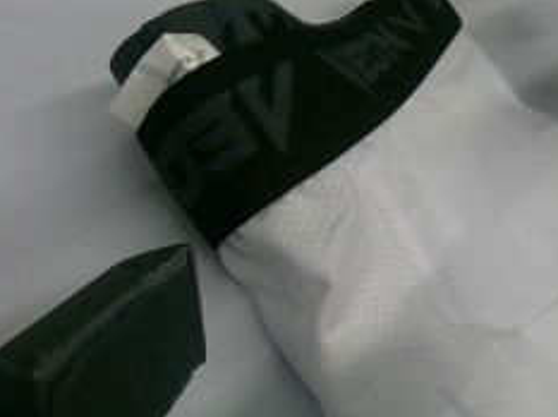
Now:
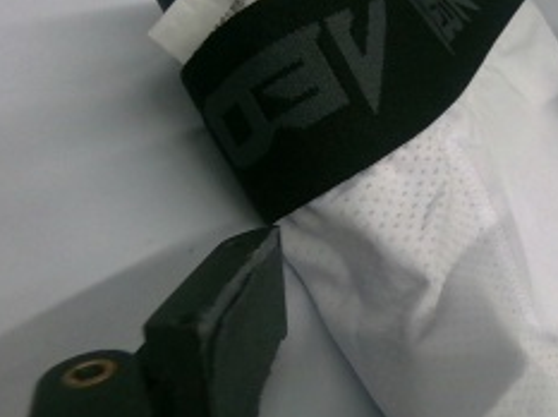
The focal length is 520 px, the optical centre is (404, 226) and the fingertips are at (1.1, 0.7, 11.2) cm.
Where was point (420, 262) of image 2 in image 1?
[322, 269]
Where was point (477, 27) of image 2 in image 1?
[407, 65]
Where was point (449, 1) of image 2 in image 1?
[380, 45]
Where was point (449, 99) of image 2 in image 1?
[360, 134]
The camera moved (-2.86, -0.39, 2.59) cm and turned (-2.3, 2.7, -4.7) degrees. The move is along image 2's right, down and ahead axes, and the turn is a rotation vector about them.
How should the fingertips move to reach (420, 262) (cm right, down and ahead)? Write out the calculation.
Same point in image 1: (322, 269)
Lens distortion: small
With the camera's turn undone = (322, 269) rotated by (2.3, -2.7, 4.7) degrees = (294, 240)
Shift in x = 294 − 420 = -126 px
Pixels from centre = 294 − 404 = -110 px
Depth = (focal length × move right − pixels from centre × move ahead) ÷ shift = (520 × (-2.86) − (-110) × 2.59) ÷ (-126) = (-1487.2 − (-284.9)) ÷ (-126) = -1202.3 ÷ (-126) = 9.5 cm
Right of the camera = (x − centre x) × depth ÷ focal length = (420 − 404) × 9.5 ÷ 520 = 0.3 cm
Down from the camera = (y − centre y) × depth ÷ focal length = (262 − 226) × 9.5 ÷ 520 = 0.7 cm
Offset = (right, down, depth) − fingertips = (0.3, 0.7, 9.5) − (1.1, 0.7, 11.2) = (-0.8, 0.0, -1.7) cm
Is that point where the fingertips would close? yes
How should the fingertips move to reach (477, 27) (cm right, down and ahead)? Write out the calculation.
Same point in image 1: (407, 65)
Lens distortion: small
With the camera's turn undone = (407, 65) rotated by (2.3, -2.7, 4.7) degrees = (397, 42)
Shift in x = 397 − 477 = -80 px
Pixels from centre = 397 − 404 = -7 px
Depth = (focal length × move right − pixels from centre × move ahead) ÷ shift = (520 × (-2.86) − (-7) × 2.59) ÷ (-80) = (-1487.2 − (-18.13)) ÷ (-80) = -1469.07 ÷ (-80) = 18.4 cm
Right of the camera = (x − centre x) × depth ÷ focal length = (477 − 404) × 18.4 ÷ 520 = 2.6 cm
Down from the camera = (y − centre y) × depth ÷ focal length = (27 − 226) × 18.4 ÷ 520 = -7.0 cm
Offset = (right, down, depth) − fingertips = (2.6, -7.0, 18.4) − (1.1, 0.7, 11.2) = (1.5, -7.7, 7.2) cm
Is that point where the fingertips would close? no
